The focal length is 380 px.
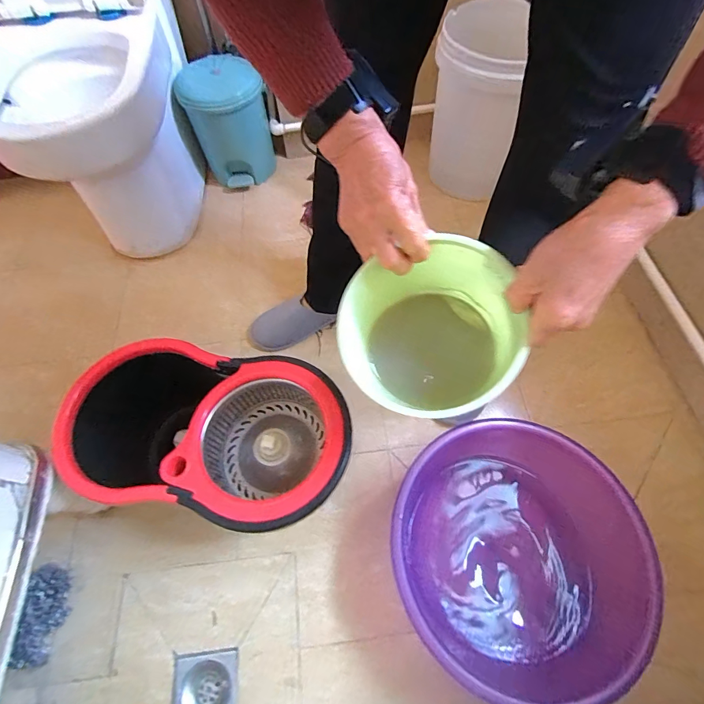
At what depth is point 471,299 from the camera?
497 mm

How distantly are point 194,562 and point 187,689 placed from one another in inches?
6.64

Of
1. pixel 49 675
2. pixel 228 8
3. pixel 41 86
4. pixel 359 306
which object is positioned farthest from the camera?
pixel 41 86

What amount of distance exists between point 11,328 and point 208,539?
0.657 meters

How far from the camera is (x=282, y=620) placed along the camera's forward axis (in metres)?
0.614

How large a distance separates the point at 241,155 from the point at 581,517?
1.161m

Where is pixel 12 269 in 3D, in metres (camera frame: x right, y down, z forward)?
(-0.826, -0.202, 0.922)

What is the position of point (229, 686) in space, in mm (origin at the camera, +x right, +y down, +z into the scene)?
(-185, 507, 573)

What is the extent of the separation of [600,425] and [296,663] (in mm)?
705

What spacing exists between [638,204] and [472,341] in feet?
0.868

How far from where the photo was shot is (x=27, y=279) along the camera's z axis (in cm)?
91.6

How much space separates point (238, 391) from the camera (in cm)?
59.5

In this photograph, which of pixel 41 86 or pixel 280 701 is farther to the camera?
pixel 41 86

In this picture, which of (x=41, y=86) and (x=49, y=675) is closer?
(x=49, y=675)

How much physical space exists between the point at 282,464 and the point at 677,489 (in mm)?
746

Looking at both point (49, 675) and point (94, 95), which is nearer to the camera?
point (49, 675)

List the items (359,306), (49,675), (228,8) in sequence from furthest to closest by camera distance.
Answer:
(49,675) → (359,306) → (228,8)

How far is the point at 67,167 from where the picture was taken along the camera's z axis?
0.753m

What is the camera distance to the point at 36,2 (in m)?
0.724

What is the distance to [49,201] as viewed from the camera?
3.286ft

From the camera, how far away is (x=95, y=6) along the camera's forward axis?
0.741 metres

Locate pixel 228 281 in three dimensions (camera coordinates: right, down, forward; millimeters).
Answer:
(-307, -176, 939)

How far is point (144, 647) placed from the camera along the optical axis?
591 millimetres
